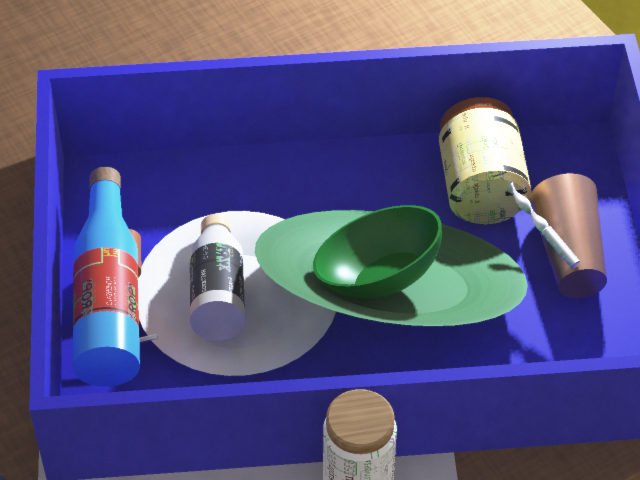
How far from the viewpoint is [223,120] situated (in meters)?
1.786

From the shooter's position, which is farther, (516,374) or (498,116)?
(498,116)

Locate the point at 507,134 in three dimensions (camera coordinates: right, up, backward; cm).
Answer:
(18.6, 10.5, -172.6)

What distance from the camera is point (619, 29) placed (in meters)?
2.818

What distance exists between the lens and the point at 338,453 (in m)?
1.460

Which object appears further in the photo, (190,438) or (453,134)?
(453,134)

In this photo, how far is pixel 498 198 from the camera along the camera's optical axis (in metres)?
1.714

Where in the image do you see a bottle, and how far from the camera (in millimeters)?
(216, 281), 1618 millimeters

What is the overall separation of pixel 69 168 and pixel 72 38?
19.3cm

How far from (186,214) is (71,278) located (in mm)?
136

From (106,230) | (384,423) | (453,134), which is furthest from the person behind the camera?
(453,134)

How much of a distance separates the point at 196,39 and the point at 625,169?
1.621 ft

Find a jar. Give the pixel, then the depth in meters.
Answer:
(482, 160), 1.698 meters

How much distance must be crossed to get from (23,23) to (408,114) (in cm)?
45.6

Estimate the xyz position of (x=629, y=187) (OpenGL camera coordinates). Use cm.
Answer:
(31.5, 5.3, -176.6)

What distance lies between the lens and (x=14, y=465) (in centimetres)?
158.4

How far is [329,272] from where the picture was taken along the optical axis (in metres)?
1.618

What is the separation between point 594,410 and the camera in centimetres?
155.4

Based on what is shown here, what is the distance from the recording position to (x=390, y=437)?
146.0 centimetres
